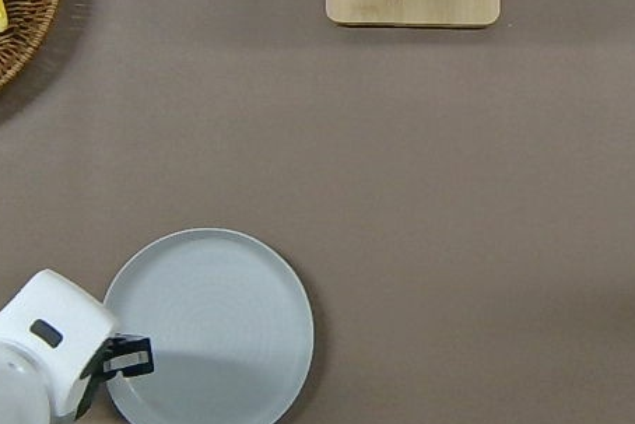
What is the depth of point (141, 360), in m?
0.748
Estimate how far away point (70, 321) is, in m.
0.634
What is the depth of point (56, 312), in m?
0.634
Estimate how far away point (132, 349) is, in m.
0.752
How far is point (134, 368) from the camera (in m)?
0.753
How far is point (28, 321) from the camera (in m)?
0.630
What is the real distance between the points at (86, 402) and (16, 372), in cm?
10.6
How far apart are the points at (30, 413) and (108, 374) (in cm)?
13.5
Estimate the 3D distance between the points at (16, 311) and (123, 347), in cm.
13.7
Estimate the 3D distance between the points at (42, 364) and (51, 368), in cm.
0.6
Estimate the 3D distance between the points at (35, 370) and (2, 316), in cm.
4.6
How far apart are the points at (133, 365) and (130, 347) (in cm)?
1.4
